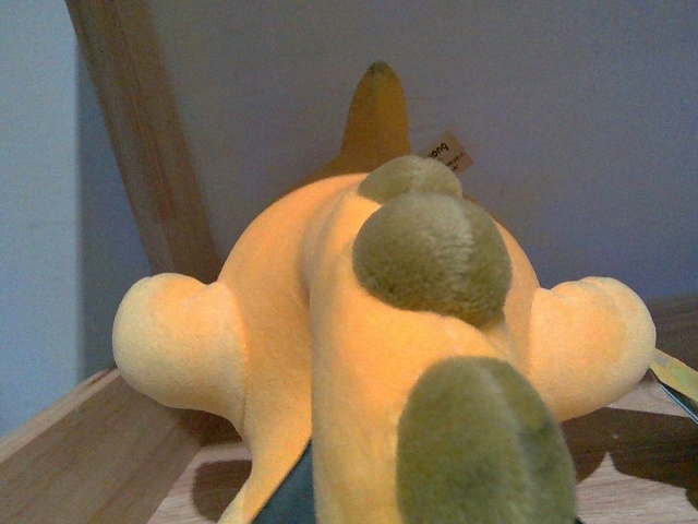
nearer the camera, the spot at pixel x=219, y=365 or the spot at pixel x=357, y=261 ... spot at pixel x=357, y=261
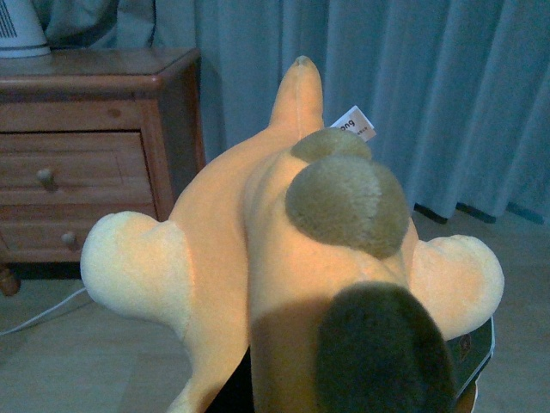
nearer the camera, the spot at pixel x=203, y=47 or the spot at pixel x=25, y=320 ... spot at pixel x=25, y=320
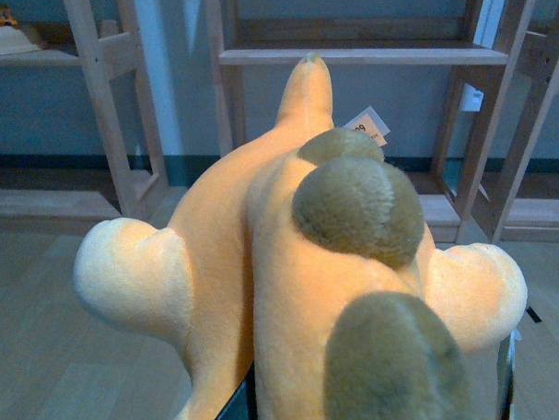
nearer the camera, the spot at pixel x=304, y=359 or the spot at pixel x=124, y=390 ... spot at pixel x=304, y=359
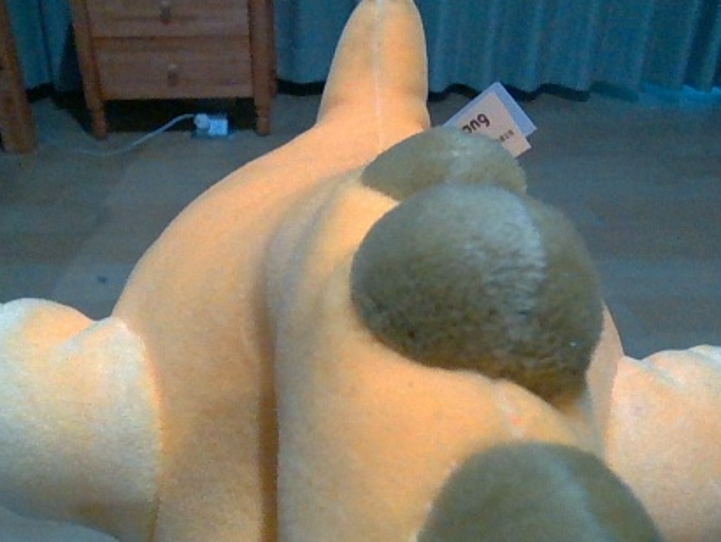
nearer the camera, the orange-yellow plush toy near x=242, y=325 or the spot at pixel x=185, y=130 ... orange-yellow plush toy near x=242, y=325
